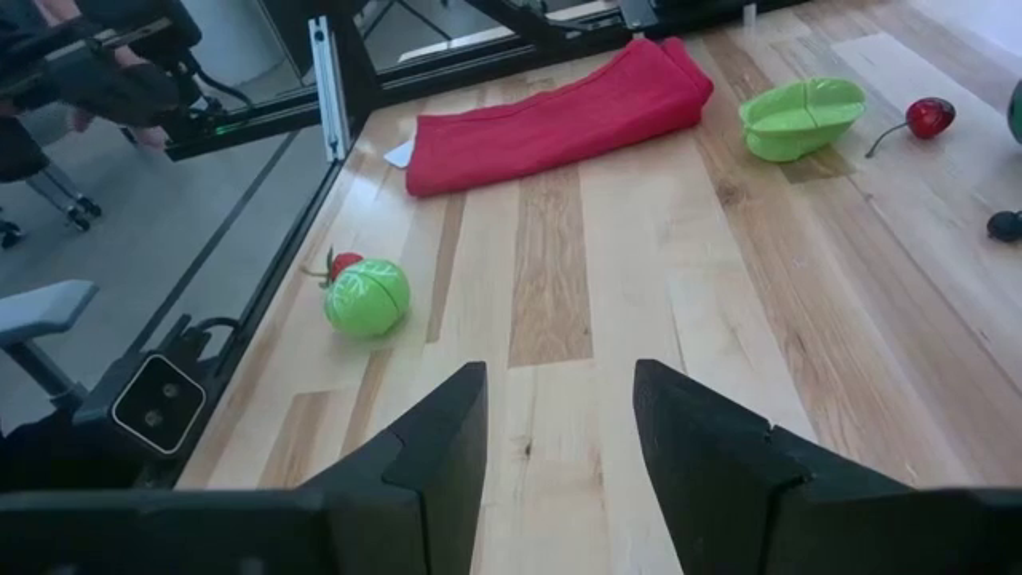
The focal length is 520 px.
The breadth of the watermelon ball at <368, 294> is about 4.7 cm.
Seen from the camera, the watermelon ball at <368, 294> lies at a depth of 29.8 cm.
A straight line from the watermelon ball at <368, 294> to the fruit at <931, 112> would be 35.3 cm long.
